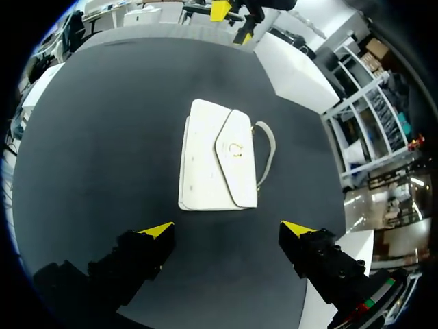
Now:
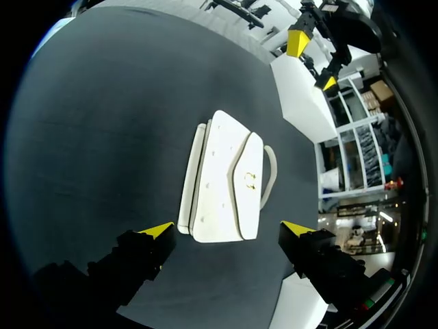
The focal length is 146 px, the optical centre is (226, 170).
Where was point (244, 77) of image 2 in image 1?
[227, 69]
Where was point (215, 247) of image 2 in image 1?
[219, 224]
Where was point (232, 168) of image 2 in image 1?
[214, 142]
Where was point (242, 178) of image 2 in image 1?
[226, 149]
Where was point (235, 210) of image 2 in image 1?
[225, 178]
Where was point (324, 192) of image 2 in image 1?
[351, 167]
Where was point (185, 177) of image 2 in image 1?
[180, 162]
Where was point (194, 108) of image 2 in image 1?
[182, 106]
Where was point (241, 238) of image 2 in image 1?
[237, 207]
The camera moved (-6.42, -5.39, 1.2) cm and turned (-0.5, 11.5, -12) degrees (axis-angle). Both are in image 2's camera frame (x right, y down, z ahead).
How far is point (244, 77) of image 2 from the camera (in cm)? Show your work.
Match in image 1: (227, 69)
Lens distortion: too large to triangulate
Depth by eye ≈ 39.8 cm
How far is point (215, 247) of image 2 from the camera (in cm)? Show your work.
Match in image 1: (219, 224)
Lens distortion: too large to triangulate
Depth by eye ≈ 24.0 cm
